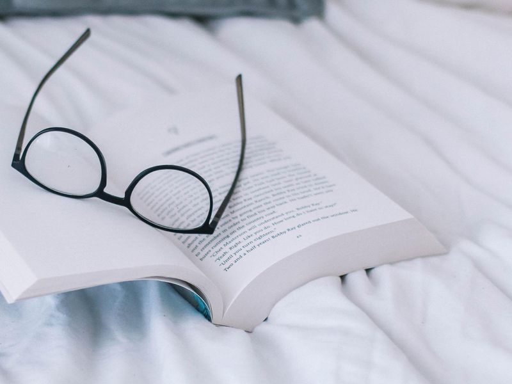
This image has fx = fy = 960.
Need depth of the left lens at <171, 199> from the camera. 62.0 centimetres
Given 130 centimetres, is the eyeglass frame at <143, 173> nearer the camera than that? yes
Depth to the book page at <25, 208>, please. 54.7 centimetres
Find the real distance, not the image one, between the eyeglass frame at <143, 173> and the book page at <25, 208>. 7.6 centimetres
